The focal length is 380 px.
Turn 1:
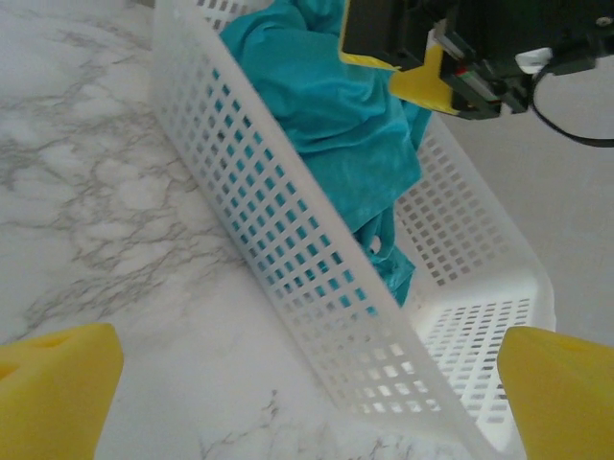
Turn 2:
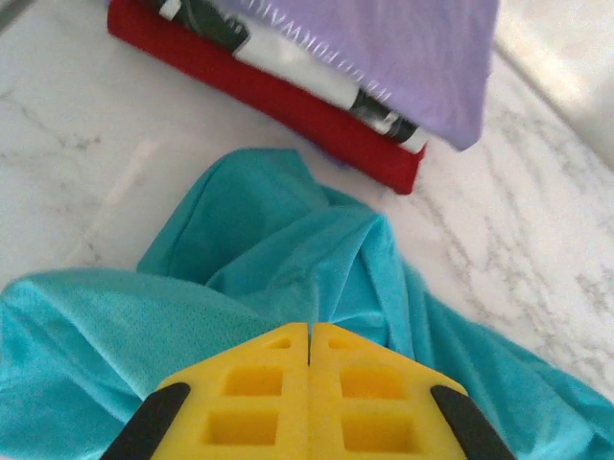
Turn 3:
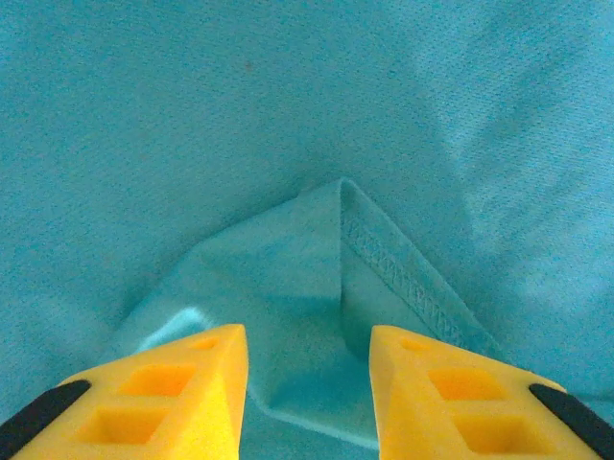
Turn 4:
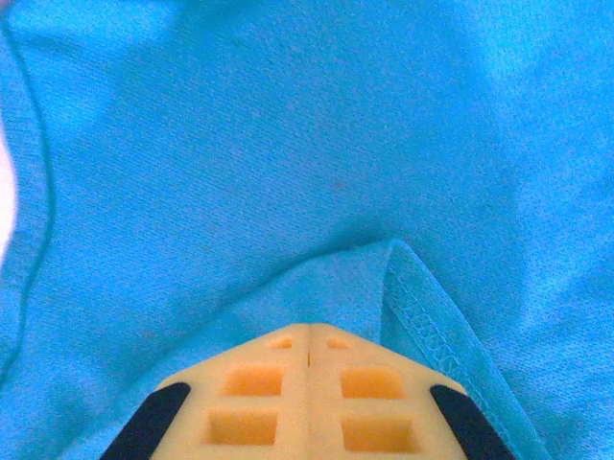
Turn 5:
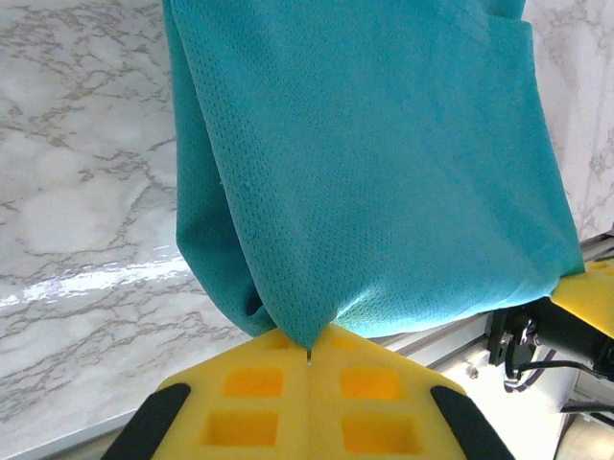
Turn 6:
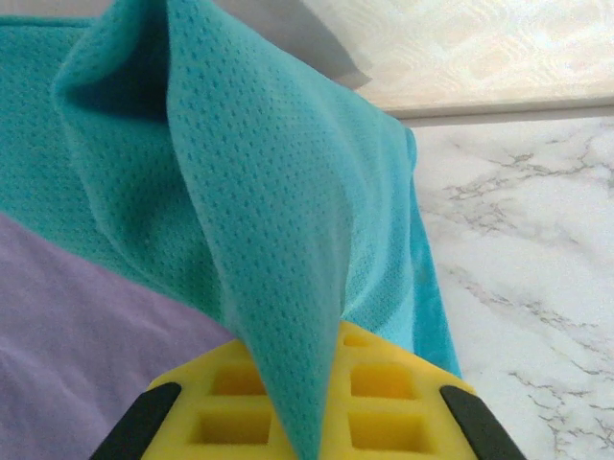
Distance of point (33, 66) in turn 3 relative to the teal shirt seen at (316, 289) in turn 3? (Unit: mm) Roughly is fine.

113 millimeters

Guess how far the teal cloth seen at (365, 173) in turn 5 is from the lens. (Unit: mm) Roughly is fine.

136 millimeters

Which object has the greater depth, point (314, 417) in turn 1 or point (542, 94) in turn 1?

point (542, 94) in turn 1

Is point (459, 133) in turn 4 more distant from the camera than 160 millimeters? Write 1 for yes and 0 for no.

0

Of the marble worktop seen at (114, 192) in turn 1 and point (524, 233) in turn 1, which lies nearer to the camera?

the marble worktop seen at (114, 192) in turn 1

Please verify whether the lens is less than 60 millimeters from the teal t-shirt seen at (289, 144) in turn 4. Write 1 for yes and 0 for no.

0

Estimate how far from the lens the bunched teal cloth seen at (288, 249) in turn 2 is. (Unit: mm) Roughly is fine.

205 millimeters

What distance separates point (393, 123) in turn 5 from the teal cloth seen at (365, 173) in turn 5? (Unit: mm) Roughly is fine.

38 millimeters

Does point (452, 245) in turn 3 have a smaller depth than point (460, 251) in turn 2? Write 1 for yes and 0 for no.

1

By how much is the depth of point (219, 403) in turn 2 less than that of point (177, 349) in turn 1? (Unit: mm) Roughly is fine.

144 millimeters

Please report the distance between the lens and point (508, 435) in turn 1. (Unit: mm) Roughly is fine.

189 millimeters

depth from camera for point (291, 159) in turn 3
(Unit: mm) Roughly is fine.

126 millimeters

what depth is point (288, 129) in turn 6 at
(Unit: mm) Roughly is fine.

63 millimeters

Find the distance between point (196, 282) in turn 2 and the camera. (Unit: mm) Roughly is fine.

239 millimeters

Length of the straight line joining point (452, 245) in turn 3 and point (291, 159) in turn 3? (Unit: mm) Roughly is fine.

67 millimeters

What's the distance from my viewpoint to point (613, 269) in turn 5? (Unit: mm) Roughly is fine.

214 millimeters

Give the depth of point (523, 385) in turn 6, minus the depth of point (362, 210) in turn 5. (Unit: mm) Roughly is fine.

121 millimeters

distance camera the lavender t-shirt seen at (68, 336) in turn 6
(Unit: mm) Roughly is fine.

185 millimeters

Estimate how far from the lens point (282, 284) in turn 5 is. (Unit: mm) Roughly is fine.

90 millimeters

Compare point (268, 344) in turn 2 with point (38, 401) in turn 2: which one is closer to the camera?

point (268, 344) in turn 2

